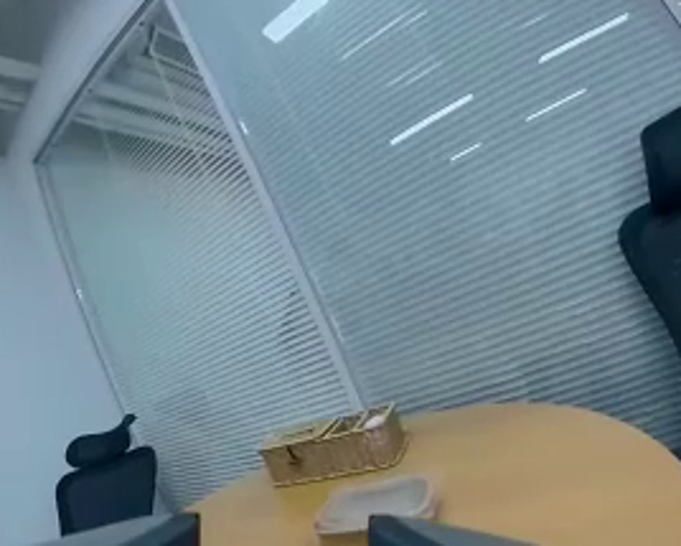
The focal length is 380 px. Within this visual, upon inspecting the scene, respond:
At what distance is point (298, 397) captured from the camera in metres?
1.13

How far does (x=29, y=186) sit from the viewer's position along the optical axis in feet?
5.33

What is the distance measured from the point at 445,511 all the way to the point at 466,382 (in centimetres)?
49.3

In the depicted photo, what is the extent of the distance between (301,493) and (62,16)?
2.27m

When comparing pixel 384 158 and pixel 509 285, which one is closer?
pixel 509 285

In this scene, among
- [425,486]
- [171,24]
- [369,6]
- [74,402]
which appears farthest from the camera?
[74,402]

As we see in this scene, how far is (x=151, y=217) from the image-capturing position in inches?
51.69

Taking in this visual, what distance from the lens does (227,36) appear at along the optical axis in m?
1.11

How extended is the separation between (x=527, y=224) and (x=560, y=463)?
54.4cm

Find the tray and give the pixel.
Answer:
(374,509)

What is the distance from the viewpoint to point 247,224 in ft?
3.76

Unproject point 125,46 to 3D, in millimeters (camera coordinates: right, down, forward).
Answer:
(-819, -943, 1296)

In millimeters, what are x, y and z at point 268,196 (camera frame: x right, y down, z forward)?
(-204, -223, 1089)

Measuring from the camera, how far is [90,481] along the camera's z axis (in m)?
1.11

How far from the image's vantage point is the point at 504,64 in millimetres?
849

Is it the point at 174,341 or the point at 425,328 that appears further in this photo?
the point at 174,341

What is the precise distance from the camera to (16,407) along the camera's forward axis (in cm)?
120.3

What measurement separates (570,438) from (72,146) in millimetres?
2051
